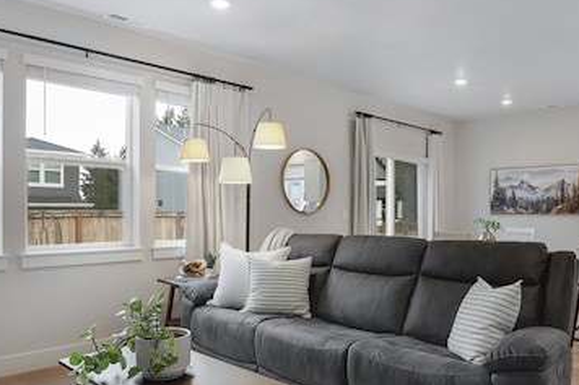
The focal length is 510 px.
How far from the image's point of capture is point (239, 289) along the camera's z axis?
3676mm

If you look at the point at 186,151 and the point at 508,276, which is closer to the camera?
the point at 508,276

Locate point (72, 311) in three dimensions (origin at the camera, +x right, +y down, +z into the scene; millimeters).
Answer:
(-1657, 926, 4100)

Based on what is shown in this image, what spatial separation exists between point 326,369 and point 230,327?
88 cm

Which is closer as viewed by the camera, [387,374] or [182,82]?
[387,374]

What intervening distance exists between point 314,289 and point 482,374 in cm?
163

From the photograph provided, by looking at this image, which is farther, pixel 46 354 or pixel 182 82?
pixel 182 82

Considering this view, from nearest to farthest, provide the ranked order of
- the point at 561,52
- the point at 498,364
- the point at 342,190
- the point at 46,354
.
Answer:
1. the point at 498,364
2. the point at 46,354
3. the point at 561,52
4. the point at 342,190

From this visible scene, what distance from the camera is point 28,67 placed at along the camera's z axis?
4001mm

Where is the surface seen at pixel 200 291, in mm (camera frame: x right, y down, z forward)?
(-643, 743, 3843)

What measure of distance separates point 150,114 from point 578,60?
4136mm

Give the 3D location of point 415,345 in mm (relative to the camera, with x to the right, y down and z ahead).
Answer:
(704, 849, 2729)

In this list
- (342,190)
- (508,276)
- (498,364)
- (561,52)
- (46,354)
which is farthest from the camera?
(342,190)

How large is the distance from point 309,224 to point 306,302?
2.39m

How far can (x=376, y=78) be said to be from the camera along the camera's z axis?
583 centimetres

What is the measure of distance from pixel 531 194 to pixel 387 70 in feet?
11.2

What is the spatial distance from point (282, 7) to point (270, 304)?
7.20 feet

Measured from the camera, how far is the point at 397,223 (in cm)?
735

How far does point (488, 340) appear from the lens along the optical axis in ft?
7.72

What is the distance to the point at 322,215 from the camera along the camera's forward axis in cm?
601

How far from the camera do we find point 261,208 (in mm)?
5364

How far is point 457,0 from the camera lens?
365 cm

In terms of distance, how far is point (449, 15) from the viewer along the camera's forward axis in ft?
12.9
